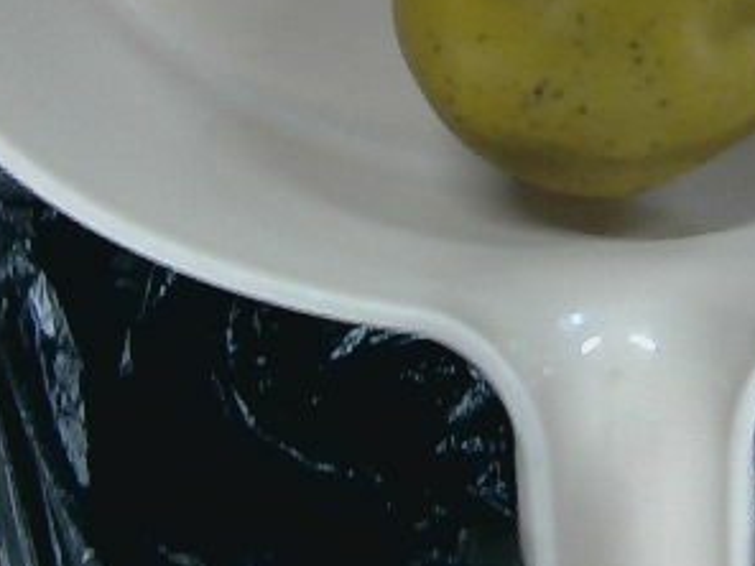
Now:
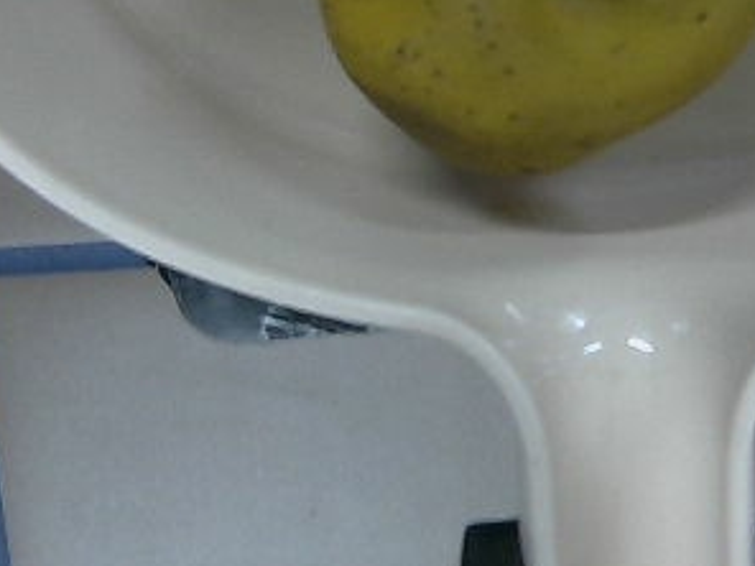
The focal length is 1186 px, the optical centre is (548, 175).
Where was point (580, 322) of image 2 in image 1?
moved
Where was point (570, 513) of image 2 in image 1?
moved
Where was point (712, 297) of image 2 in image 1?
moved
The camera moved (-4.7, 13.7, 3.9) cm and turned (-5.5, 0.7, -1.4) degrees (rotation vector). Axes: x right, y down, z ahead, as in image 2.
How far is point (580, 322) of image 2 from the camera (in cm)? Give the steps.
Match in image 1: it moved, so can't triangulate
Depth by eye ~ 16.2 cm
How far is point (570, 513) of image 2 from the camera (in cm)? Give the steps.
Match in image 1: it moved, so can't triangulate
Depth by eye ~ 14.9 cm
